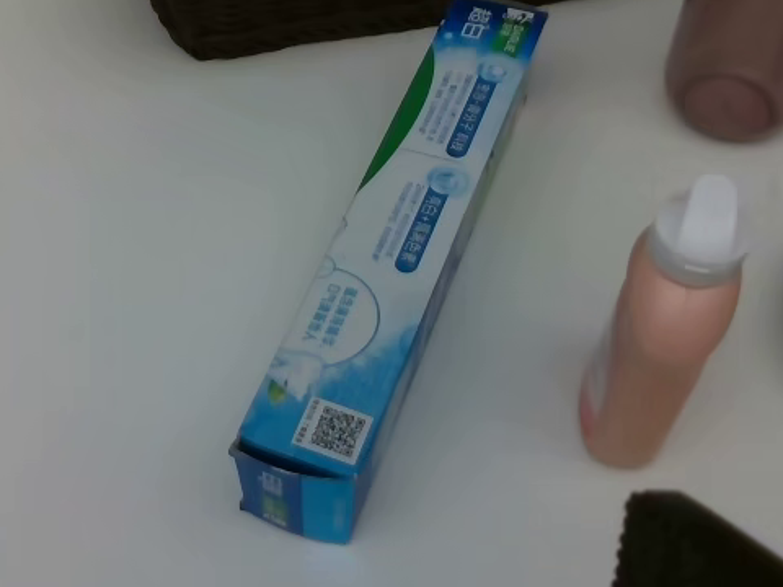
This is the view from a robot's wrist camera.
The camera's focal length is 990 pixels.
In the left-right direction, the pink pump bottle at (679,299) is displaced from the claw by 11.5 centimeters right.
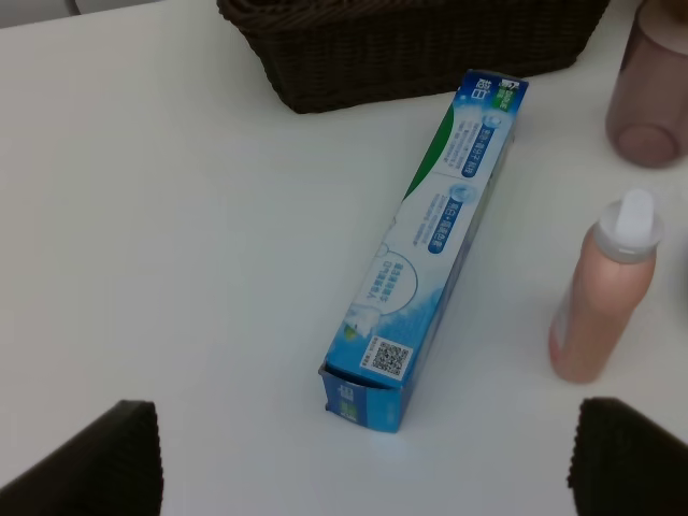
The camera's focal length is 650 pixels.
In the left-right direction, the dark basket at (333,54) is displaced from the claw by 1.3 centimeters left.
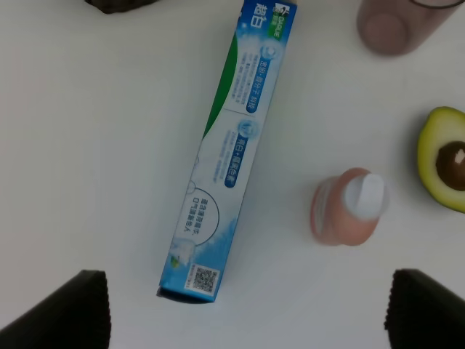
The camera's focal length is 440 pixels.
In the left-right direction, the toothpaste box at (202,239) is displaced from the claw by 2.8 centimeters left.
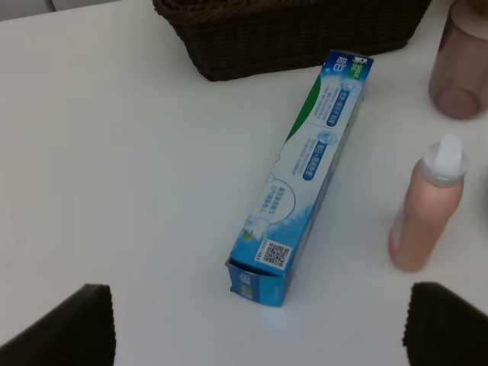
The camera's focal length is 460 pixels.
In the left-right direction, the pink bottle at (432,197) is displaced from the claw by 11.3 centimeters right.
